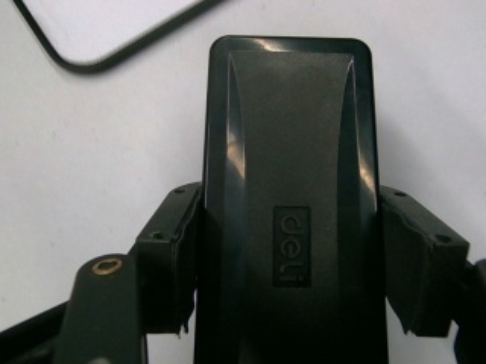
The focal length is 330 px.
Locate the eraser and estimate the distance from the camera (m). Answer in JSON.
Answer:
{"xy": [290, 189], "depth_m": 0.078}

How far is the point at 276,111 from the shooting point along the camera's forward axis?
8.2 centimetres

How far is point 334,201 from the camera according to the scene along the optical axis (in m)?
0.078

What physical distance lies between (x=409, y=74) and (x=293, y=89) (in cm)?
8.5

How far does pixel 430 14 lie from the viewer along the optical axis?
0.146 metres

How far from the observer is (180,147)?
138 millimetres

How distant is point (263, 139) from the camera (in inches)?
3.17

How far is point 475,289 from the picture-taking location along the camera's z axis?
60 mm

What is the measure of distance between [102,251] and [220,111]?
0.267 feet

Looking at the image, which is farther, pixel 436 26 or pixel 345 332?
pixel 436 26

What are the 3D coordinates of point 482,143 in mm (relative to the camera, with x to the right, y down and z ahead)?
(97, -16, 130)

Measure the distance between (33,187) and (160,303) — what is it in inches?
4.05

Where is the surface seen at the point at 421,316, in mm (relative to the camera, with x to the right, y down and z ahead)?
(36, 27, 66)

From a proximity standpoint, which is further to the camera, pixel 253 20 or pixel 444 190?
pixel 253 20

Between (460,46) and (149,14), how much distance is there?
0.140 m

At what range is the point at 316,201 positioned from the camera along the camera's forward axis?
7.8 centimetres

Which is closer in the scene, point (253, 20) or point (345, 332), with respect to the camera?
point (345, 332)

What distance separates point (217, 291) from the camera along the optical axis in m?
0.075
